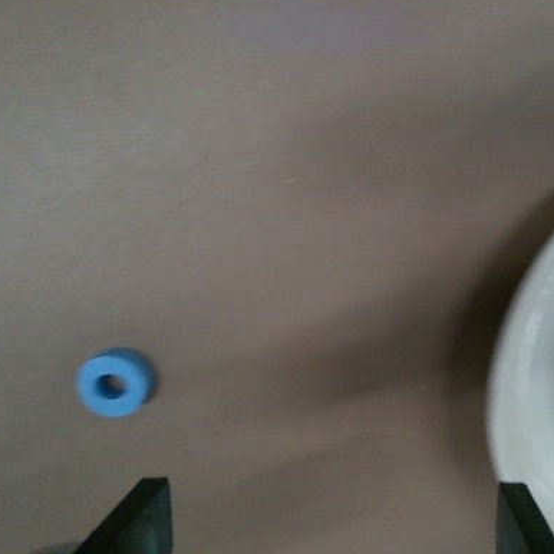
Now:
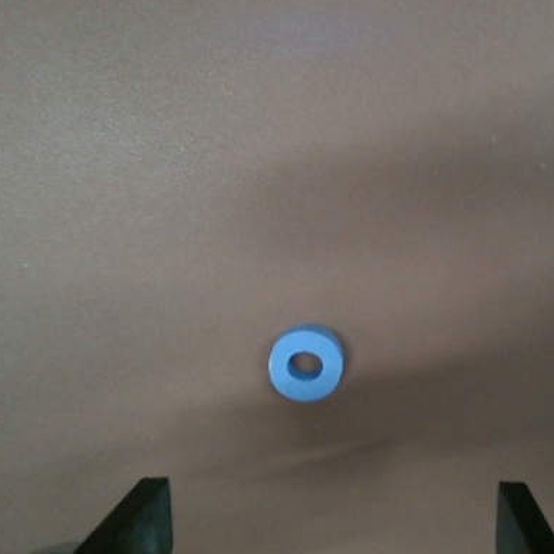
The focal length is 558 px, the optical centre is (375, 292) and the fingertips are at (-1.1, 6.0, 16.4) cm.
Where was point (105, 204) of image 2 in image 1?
out of view
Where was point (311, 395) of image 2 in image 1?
[123, 411]
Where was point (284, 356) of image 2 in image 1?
[90, 380]
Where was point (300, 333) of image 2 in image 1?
[99, 359]
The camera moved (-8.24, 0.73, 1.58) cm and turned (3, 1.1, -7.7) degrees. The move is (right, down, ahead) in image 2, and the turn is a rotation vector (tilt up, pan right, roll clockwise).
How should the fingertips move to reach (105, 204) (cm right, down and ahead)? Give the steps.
Match in image 1: out of view, so can't triangulate
Estimated depth ≈ 17.7 cm
Right of the camera = (x - centre x) × depth / focal length = (105 - 375) × 17.7 / 558 = -8.6 cm
Down from the camera = (y - centre y) × depth / focal length = (204 - 292) × 17.7 / 558 = -2.8 cm
From the fingertips = (right, down, depth) - fingertips = (-8.6, -2.8, 17.7) - (-1.1, 6.0, 16.4) = (-7.5, -8.8, 1.3) cm
Between the fingers? no
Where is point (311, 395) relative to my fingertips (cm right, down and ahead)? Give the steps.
Match in image 1: (123, 411)
Lens distortion: small
Without the rotation = (123, 411) rotated by (-3, -1.1, 7.7) degrees = (91, 407)
Shift in x = 91 - 311 = -220 px
Pixels from centre = 91 - 375 = -284 px
Depth = (focal length × move right - pixels from centre × move ahead) / shift = (558 × (-8.24) - (-284) × 1.58) / (-220) = (-4597.92 - (-448.72)) / (-220) = -4149.2 / (-220) = 18.9 cm
Right of the camera = (x - centre x) × depth / focal length = (311 - 375) × 18.9 / 558 = -2.2 cm
Down from the camera = (y - centre y) × depth / focal length = (395 - 292) × 18.9 / 558 = 3.5 cm
From the fingertips = (right, down, depth) - fingertips = (-2.2, 3.5, 18.9) - (-1.1, 6.0, 16.4) = (-1.1, -2.5, 2.5) cm
Between the fingers? no
